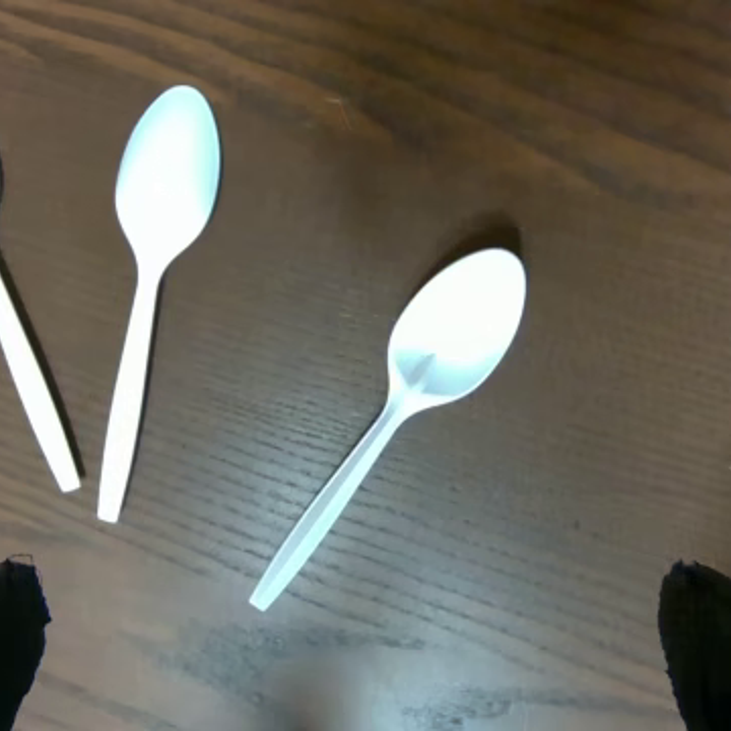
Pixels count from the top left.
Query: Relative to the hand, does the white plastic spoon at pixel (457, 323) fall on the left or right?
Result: right
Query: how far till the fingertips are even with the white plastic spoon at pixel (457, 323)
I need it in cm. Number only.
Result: 14.1
